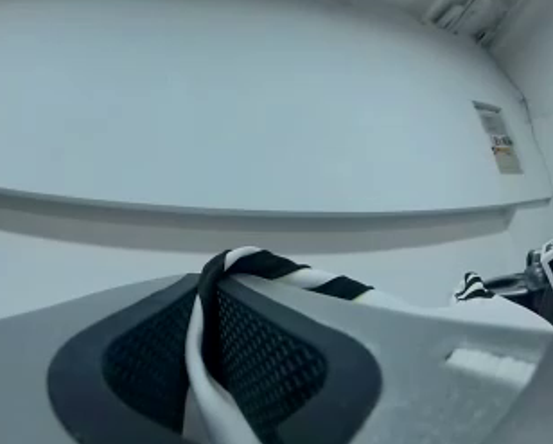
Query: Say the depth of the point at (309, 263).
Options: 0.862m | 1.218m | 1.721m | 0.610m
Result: 1.218m
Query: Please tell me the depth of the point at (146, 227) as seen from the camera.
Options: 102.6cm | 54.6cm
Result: 102.6cm
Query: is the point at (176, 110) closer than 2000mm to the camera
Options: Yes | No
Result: Yes
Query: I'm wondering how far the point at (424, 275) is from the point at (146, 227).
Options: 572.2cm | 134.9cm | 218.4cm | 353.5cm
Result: 134.9cm
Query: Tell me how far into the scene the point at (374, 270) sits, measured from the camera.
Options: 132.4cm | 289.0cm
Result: 132.4cm
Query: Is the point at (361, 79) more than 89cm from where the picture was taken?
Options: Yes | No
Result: Yes
